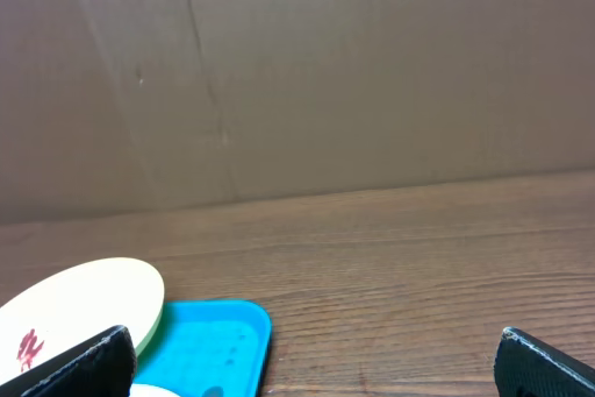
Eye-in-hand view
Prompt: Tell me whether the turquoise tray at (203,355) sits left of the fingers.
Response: yep

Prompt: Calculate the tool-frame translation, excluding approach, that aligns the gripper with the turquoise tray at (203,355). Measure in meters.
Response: left 0.100, then down 0.192

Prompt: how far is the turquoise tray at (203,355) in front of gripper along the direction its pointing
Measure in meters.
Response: 0.182

